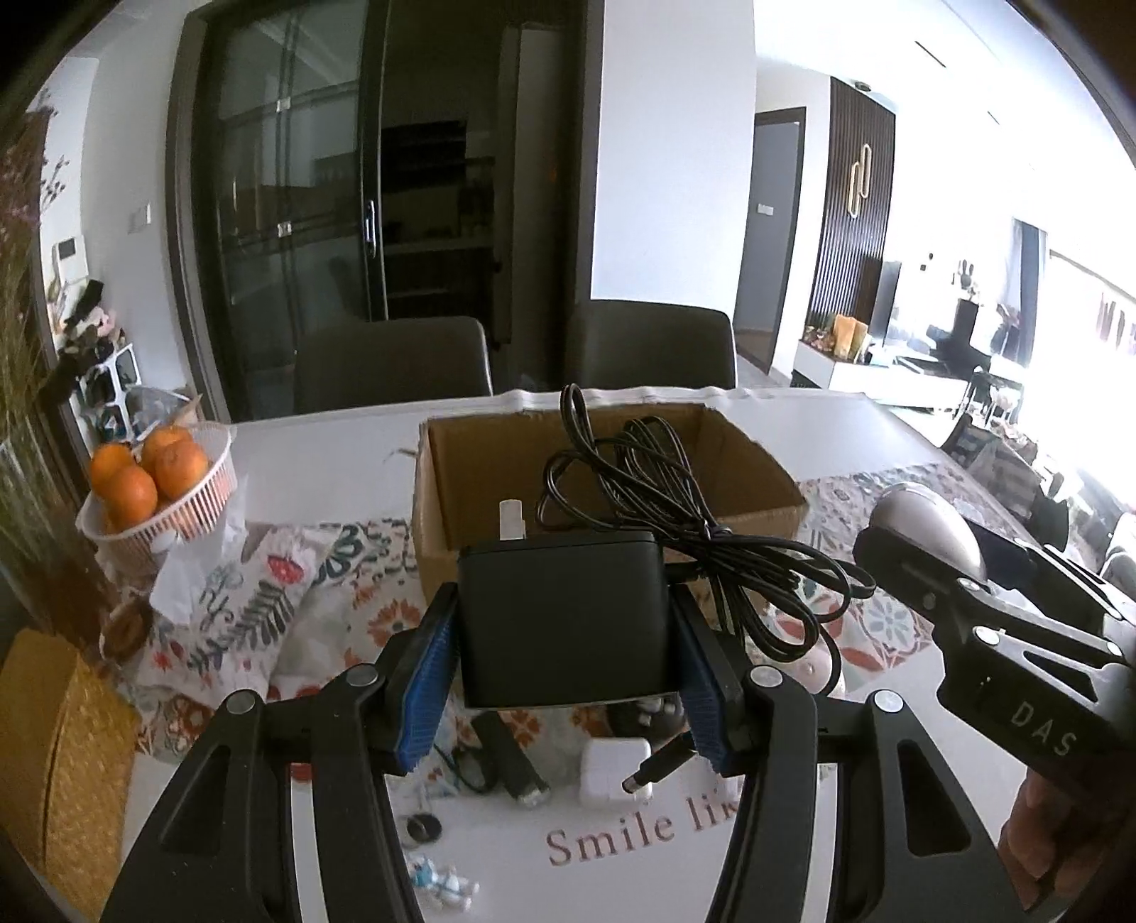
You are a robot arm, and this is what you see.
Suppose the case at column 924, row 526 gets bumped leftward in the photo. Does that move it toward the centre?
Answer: yes
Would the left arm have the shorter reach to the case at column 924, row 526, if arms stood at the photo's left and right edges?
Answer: no
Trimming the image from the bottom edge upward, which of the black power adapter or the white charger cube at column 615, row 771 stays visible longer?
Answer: the black power adapter
